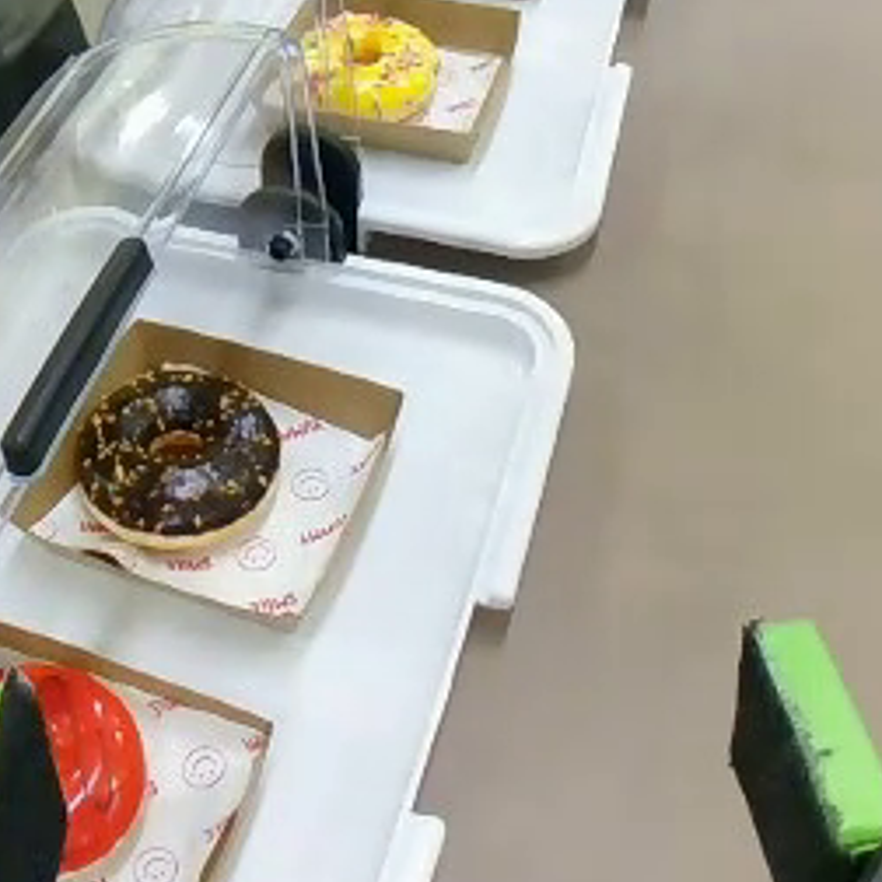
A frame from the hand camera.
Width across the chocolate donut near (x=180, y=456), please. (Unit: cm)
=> 8.9 centimeters.
